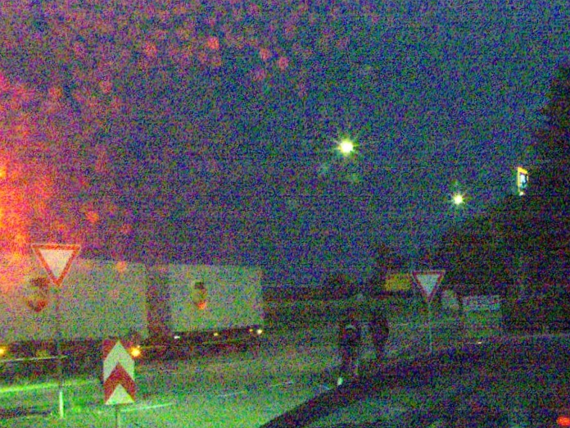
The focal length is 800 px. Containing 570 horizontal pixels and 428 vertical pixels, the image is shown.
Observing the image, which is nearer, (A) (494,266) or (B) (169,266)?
(B) (169,266)

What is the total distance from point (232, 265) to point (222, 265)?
3.08 feet

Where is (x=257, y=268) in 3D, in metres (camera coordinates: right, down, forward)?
(-1.28, 2.64, 40.22)

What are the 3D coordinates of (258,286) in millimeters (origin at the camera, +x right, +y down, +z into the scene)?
(-1258, 3487, 40099)

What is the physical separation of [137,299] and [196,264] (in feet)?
13.9

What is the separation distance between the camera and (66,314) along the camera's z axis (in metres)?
28.9

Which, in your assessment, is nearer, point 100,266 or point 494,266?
point 100,266

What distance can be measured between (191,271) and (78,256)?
69.2 feet

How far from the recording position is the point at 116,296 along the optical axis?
31139mm

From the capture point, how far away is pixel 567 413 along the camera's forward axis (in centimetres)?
230

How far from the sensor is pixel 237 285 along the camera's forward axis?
38.4 meters

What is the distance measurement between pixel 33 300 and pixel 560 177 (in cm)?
1787

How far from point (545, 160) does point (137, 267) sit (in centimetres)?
1593

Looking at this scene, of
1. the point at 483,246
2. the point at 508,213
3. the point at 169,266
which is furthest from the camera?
the point at 483,246

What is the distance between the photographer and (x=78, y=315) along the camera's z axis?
29.4 metres

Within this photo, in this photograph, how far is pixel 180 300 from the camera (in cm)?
3439

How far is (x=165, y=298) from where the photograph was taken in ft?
113

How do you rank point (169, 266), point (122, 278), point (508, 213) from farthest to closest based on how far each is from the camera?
point (169, 266) > point (122, 278) > point (508, 213)

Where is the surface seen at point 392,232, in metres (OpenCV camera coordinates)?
(2.54, 0.41, 18.66)

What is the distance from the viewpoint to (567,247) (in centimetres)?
2963

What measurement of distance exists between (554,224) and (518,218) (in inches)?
55.7

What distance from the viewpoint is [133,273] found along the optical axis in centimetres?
3200

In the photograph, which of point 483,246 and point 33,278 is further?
point 483,246
